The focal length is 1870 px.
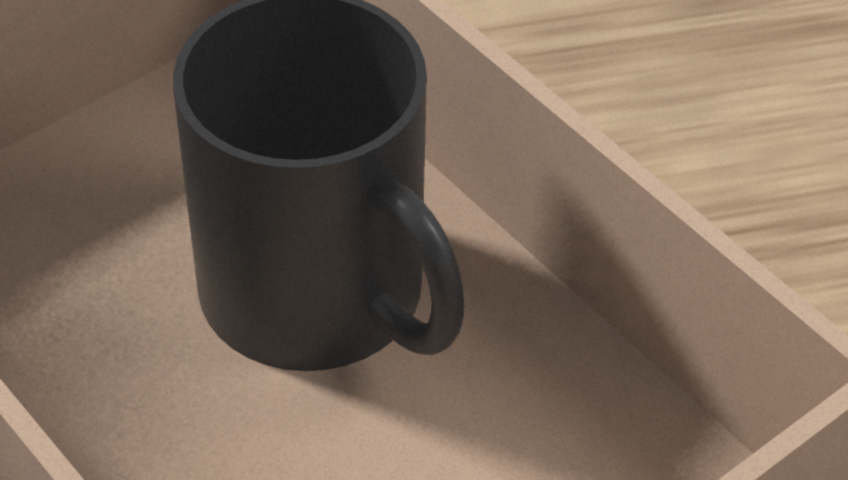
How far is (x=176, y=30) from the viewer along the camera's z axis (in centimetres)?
69.0

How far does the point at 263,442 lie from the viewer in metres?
0.59

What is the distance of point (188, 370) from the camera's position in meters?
0.60

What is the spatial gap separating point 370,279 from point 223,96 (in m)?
0.08

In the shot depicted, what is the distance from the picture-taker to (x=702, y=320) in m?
0.57

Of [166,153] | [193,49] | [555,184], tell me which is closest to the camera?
[193,49]

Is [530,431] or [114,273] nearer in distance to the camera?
[530,431]

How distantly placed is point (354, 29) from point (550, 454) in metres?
0.15

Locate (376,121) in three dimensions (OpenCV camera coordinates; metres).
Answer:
(-0.016, -0.039, 0.610)

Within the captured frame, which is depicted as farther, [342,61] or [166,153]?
[166,153]

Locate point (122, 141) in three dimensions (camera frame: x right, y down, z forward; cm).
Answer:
(-10.8, -3.5, 67.1)

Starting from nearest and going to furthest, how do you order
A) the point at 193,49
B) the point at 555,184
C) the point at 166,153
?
the point at 193,49
the point at 555,184
the point at 166,153

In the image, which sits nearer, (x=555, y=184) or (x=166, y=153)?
(x=555, y=184)

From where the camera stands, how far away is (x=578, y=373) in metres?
0.61

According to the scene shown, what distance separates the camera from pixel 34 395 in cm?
59.8

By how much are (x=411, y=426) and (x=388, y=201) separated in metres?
0.09

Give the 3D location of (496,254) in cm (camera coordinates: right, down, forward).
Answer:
(2.5, 0.5, 63.9)

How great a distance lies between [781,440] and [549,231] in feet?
0.47

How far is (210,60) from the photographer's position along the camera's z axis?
1.898 ft

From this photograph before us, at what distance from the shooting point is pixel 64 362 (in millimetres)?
606

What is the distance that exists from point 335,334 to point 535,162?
86mm

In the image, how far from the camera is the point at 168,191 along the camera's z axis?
0.66m

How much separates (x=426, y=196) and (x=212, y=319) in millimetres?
93
